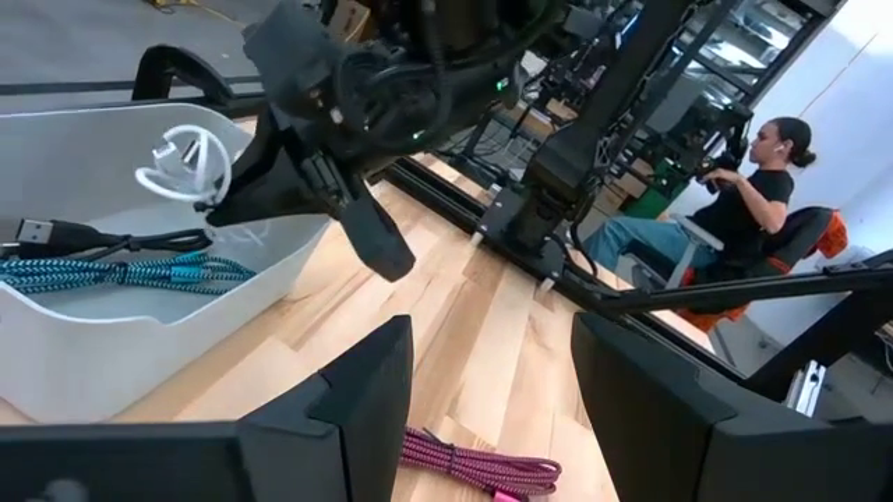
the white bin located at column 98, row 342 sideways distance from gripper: 151 millimetres left
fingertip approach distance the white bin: 59 millimetres
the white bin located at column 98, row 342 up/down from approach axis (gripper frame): 38 millimetres down
